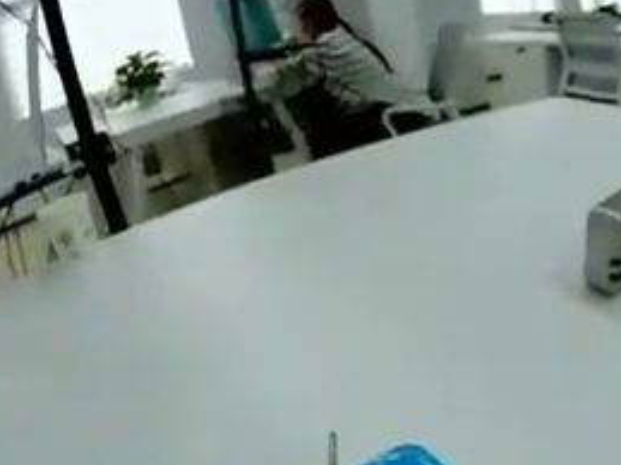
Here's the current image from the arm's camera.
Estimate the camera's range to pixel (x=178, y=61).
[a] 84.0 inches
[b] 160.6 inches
b
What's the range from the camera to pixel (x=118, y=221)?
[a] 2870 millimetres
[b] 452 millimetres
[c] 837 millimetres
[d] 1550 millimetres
c
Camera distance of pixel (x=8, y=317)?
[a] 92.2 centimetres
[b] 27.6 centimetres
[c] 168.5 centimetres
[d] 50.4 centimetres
d
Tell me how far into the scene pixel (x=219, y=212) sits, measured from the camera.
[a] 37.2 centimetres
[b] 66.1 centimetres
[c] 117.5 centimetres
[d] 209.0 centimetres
b
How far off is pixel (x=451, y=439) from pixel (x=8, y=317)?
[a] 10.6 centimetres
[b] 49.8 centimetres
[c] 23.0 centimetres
b
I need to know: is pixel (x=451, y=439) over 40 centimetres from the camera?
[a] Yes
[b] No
b
